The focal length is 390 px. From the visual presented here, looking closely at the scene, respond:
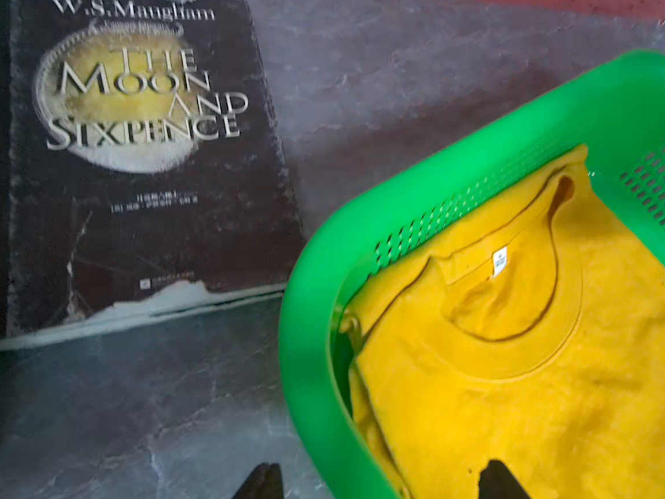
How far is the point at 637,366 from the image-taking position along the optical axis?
24.4 cm

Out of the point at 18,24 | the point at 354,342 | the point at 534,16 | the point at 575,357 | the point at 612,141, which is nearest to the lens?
the point at 354,342

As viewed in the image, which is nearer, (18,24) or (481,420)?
(481,420)

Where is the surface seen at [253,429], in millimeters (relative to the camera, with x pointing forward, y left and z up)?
(210, 41, -90)

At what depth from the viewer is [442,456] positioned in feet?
0.667

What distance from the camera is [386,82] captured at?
0.339 meters

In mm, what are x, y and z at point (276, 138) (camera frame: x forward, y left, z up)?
(261, 35, 68)

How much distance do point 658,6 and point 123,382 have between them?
2.436ft

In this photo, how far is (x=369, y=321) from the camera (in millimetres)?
200

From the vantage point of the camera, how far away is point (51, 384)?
0.669ft

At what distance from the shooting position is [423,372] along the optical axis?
21.7 centimetres

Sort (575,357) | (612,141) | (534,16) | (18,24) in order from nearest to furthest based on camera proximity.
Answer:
(575,357) → (18,24) → (612,141) → (534,16)

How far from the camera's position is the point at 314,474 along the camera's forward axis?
207mm

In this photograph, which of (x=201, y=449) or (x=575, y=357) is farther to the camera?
(x=575, y=357)

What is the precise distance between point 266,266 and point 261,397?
68mm

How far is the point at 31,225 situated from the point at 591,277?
353 mm

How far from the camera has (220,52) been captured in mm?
285

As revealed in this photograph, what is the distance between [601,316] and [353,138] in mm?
224

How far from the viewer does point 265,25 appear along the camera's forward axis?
33.6 cm

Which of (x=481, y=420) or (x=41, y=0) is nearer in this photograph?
(x=481, y=420)

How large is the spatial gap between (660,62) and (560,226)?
0.431 feet

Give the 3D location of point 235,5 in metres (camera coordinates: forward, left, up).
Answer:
(0.305, 0.070, 0.171)

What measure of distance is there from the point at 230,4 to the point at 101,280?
0.213 meters
